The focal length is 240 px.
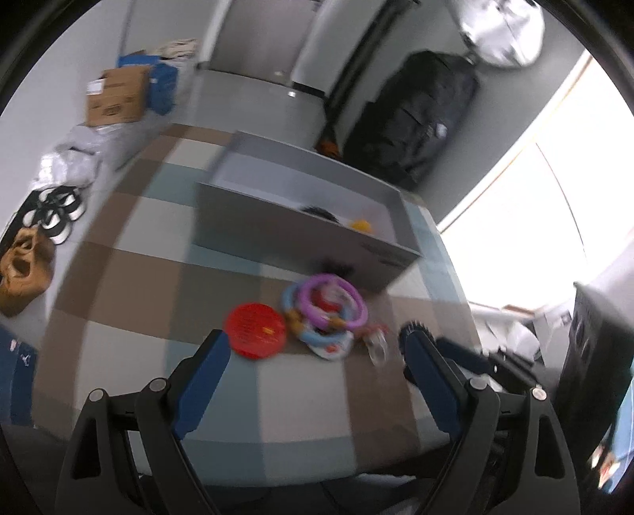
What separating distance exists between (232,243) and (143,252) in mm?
76

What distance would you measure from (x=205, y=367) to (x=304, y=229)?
116 mm

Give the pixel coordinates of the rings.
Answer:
(331, 305)

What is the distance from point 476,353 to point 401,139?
48.0 cm

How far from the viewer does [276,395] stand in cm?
14.5

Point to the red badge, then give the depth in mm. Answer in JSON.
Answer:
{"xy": [256, 331], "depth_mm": 160}

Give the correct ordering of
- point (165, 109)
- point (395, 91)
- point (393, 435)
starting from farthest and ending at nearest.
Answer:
point (165, 109)
point (395, 91)
point (393, 435)

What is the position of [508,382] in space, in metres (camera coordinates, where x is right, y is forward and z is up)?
(0.155, 0.136, -0.090)

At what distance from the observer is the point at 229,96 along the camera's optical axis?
1.343m

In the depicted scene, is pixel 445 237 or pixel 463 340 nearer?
pixel 463 340

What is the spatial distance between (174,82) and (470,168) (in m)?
1.401

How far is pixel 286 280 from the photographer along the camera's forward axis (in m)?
0.203

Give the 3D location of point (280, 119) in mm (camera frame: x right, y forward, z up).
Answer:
(-234, 1380, 1000)

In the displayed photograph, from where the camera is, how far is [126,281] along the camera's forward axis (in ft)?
0.459

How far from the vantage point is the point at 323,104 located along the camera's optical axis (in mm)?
1949

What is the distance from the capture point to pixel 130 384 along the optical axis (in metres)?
0.107

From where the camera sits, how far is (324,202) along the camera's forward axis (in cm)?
26.4

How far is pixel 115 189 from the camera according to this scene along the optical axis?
0.565 ft
